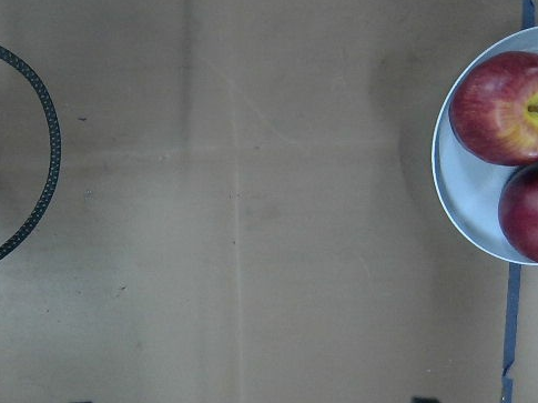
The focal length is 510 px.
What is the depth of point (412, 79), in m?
0.403
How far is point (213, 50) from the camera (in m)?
0.399
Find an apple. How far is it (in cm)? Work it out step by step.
Pixel: (505, 112)
Endpoints: (506, 52), (506, 164)
Apparent span = 164 - 52 = 112 px
Actual span: about 7.7 cm
Depth = focal length * actual span / apparent span = 510 * 7.7 / 112 = 35.1 cm
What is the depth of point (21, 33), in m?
0.396
